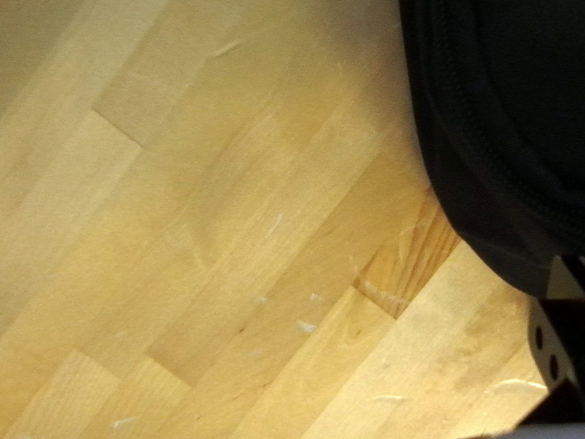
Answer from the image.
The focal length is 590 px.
the point at <365, 431> depth value: 27.7 cm.
closer to viewer the point at <84, 262> vs the point at <545, 156>: The point at <545, 156>.
distance camera to the point at <116, 225>: 27.7 cm.
distance camera to the point at <289, 281>: 27.4 cm.
distance from the point at <263, 392> to the point at <545, 156>: 17.1 cm.
depth at the point at <288, 409>: 27.8 cm.
viewer distance to the point at <263, 392>: 27.8 cm.
